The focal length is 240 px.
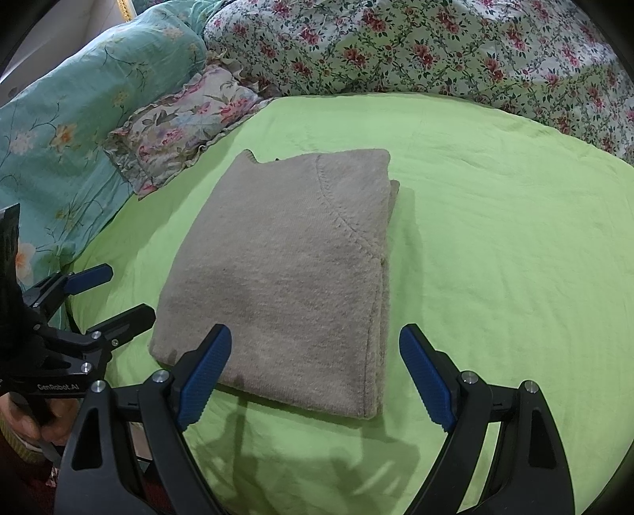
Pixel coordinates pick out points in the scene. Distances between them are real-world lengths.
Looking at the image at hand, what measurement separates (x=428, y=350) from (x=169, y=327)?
0.215 metres

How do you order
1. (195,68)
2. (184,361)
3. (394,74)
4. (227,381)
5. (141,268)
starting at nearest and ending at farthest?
(184,361), (227,381), (141,268), (394,74), (195,68)

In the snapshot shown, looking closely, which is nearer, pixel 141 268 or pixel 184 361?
pixel 184 361

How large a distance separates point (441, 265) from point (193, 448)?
293 millimetres

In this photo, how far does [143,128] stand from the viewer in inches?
16.59

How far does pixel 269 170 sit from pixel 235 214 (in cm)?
9.8

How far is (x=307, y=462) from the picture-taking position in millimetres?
136

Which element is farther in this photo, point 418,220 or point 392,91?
point 392,91

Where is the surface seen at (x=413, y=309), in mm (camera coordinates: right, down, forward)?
(84, 42, 195)

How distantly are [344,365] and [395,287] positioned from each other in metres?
0.094

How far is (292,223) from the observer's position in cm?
21.1

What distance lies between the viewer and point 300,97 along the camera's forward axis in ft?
1.614

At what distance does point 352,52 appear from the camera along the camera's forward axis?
36.5 cm

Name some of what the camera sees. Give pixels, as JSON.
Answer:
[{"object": "teal floral quilt", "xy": [60, 119]}]

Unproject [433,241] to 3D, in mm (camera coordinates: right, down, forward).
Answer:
(121, -20, 229)

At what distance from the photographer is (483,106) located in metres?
0.318

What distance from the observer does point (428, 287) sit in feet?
0.669

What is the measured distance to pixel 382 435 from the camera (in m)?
0.140
